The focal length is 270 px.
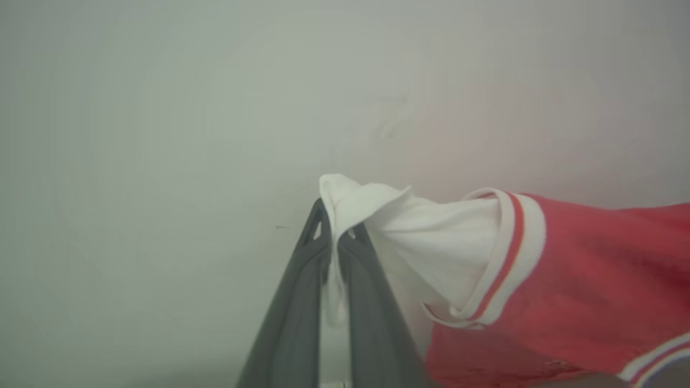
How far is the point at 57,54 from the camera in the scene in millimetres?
217

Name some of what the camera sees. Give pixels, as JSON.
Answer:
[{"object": "garment", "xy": [565, 279]}]

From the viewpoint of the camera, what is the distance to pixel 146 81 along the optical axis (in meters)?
0.227

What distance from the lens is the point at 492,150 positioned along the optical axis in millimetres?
250

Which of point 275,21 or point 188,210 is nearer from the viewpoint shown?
point 275,21

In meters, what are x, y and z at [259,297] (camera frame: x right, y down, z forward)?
(-0.104, 0.140, 0.327)

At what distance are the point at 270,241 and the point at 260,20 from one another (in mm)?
218

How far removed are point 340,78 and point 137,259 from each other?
0.286m

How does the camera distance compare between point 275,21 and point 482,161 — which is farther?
point 482,161

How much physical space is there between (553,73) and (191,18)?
30.5cm

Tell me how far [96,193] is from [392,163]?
1.038 ft

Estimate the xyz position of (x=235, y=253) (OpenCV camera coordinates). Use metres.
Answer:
(-0.124, 0.079, 0.305)

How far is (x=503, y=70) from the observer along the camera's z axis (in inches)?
8.58

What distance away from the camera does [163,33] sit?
0.210 m

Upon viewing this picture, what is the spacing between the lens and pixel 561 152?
0.249 m

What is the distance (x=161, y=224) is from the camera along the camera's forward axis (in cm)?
28.4

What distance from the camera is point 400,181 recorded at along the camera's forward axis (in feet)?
0.874
